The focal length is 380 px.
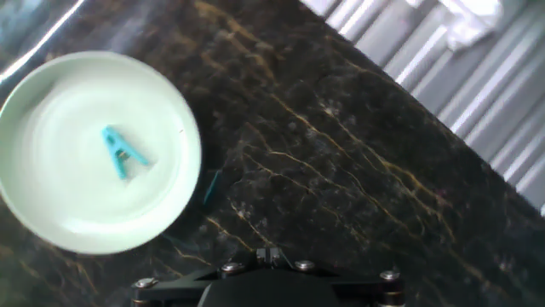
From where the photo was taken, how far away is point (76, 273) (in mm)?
407

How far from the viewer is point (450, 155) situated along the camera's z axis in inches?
16.56

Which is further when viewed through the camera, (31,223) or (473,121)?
(473,121)

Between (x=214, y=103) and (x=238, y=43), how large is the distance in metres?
0.068

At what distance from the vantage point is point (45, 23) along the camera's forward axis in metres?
0.396

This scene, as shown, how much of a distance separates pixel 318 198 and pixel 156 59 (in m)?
0.225

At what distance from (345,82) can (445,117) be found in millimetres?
116

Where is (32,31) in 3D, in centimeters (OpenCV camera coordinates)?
(-24.8, -12.1, 39.6)

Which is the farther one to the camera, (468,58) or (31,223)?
(468,58)

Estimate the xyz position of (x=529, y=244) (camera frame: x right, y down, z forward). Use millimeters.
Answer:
(283, 105, 429)

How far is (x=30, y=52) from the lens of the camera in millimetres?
396

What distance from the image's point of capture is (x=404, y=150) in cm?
41.8

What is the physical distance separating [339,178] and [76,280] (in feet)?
0.981

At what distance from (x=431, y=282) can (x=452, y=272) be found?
26 millimetres

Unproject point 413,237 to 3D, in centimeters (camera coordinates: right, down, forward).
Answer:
(15.1, 9.6, 42.2)

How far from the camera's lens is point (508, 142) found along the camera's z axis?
42.4cm

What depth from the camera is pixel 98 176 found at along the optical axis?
1.314ft

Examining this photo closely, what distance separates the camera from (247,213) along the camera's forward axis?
1.356 ft

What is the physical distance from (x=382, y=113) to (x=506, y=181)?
0.157m

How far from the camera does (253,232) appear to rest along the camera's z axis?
414 mm
